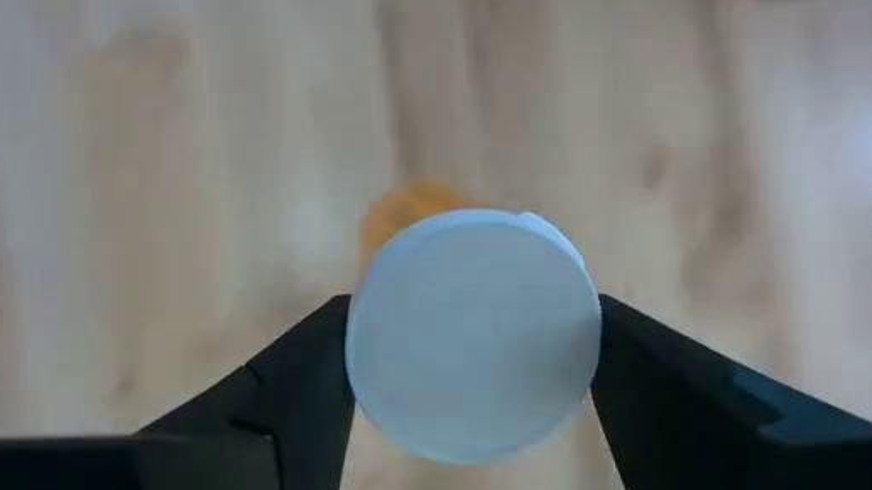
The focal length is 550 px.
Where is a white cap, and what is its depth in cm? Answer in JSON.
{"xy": [475, 310], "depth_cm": 9.1}
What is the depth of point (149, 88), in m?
0.248
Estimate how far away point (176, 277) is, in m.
0.248
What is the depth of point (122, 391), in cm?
24.4
